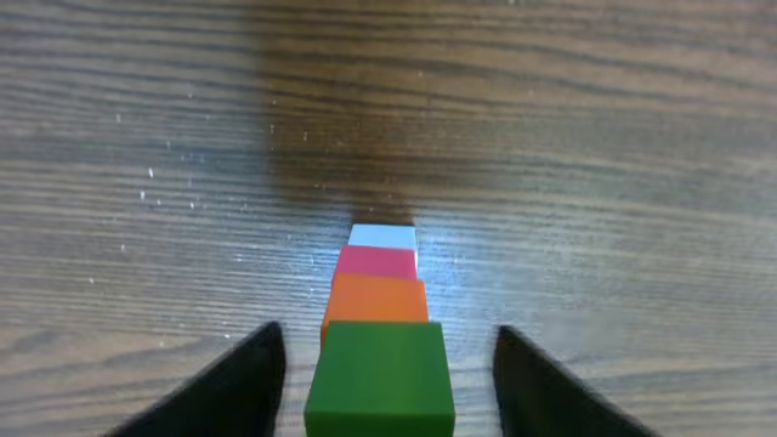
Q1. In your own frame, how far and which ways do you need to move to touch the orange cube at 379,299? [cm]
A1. Left 0.2 cm, up 0.7 cm, forward 0.9 cm

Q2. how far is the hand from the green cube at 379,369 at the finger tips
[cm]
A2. 2.4 cm

